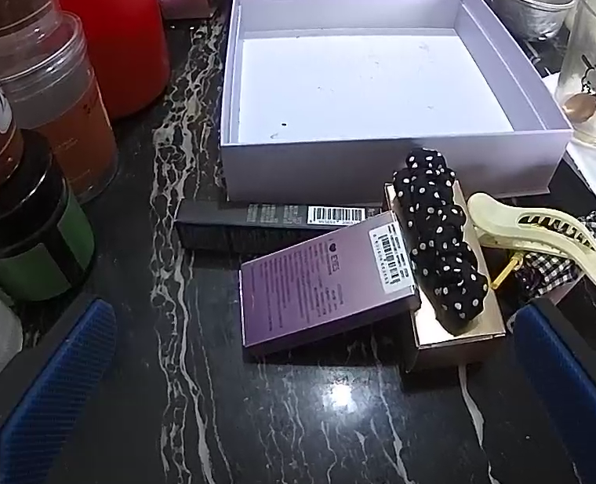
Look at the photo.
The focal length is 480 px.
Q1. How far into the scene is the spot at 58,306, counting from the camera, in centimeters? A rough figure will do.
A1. 26 centimeters

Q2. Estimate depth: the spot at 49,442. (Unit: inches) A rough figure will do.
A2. 3 inches

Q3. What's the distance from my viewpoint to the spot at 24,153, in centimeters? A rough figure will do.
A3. 23 centimeters

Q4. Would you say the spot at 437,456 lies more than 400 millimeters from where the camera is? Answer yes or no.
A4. no

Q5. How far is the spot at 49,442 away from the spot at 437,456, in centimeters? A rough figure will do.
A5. 19 centimeters

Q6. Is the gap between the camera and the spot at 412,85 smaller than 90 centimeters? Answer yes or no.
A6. yes

